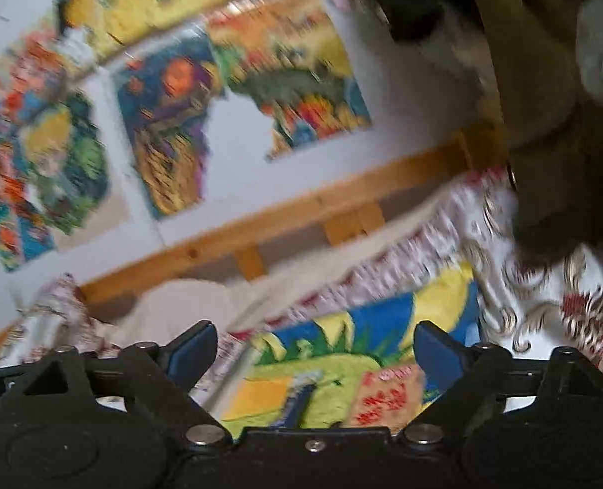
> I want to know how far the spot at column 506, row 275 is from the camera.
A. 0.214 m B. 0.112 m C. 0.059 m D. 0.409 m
D
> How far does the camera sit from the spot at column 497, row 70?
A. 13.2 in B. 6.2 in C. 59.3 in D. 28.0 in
A
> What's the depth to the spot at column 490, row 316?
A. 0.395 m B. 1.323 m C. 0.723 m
A
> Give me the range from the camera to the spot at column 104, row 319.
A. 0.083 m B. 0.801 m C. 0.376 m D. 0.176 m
B
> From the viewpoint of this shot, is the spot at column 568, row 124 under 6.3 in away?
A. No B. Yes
A
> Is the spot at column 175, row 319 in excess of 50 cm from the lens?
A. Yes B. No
A
